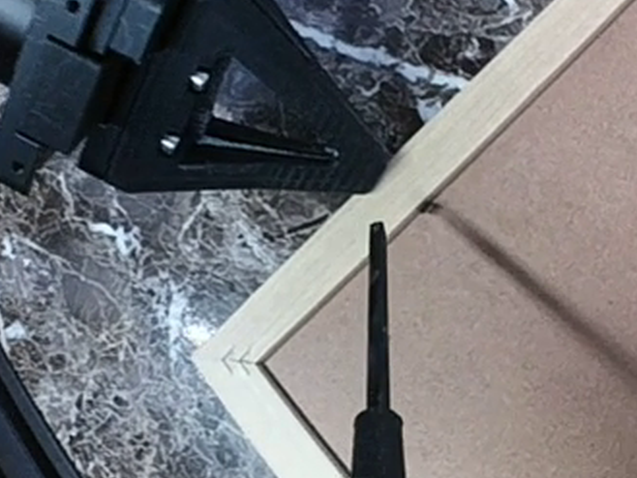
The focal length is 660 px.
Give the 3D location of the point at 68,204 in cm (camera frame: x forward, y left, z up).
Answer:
(28.9, 11.4, 1.5)

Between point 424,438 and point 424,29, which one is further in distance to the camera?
point 424,29

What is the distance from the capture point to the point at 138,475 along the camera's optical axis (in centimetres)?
24.6

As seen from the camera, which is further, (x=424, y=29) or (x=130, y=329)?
(x=130, y=329)

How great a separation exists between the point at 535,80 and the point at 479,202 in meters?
0.043

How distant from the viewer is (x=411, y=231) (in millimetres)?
203

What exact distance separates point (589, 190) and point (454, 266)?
0.156ft

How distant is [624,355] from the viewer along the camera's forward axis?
174 millimetres

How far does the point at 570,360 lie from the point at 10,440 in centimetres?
24.1

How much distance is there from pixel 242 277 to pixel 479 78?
0.366 ft

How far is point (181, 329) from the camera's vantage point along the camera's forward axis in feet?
0.826

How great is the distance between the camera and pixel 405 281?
0.659 ft

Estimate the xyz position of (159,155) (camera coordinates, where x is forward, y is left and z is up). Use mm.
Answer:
(181, 45, 23)

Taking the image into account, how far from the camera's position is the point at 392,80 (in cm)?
24.0

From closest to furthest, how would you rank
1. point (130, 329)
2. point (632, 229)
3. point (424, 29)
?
point (632, 229), point (424, 29), point (130, 329)

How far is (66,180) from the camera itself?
292 mm

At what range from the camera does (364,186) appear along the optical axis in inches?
7.90

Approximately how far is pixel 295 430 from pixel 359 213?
0.233ft

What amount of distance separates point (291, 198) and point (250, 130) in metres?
0.045

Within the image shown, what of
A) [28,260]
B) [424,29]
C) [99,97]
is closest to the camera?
[99,97]

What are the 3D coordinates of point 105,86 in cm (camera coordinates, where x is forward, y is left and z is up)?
(15.3, 5.2, 3.6)

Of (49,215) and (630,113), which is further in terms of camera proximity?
(49,215)

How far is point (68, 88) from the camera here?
14.4cm
